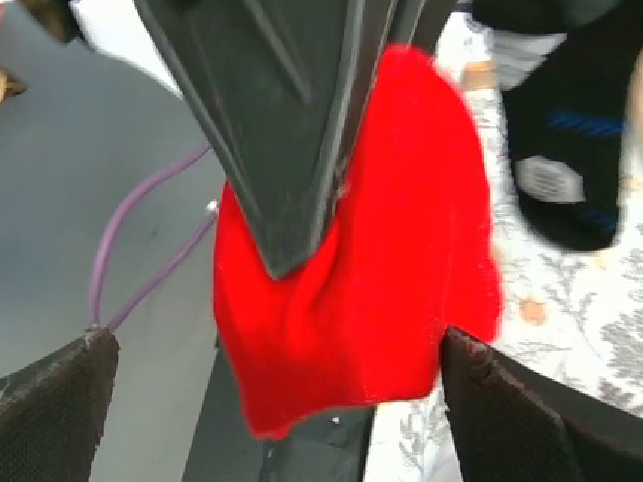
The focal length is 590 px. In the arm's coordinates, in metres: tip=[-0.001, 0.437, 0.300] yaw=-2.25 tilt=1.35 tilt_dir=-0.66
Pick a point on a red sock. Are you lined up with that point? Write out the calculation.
Red sock: at (338, 335)
Going straight down, the gripper lands at: (276, 339)
Error right in the picture ≈ 0.016 m
Error up in the picture ≈ -0.012 m
Picture right, in the arm's axes = (cos(yaw), sin(yaw)) = (cos(-2.25), sin(-2.25)) = (-0.628, -0.778)
Picture up, in the arm's axes = (-sin(yaw), cos(yaw)) = (0.778, -0.628)
Move = error right × picture right + error up × picture up = 0.016 × (-0.628, -0.778) + (-0.012) × (0.778, -0.628) = (-0.019, -0.005) m
Target = tip + move = (-0.001, 0.437) + (-0.019, -0.005) = (-0.020, 0.432) m
Distance to move = √((-0.019)² + (-0.005)²) = 0.01965 m
Lined up (within 0.02 m)? 0.01965 < 0.02, so yes
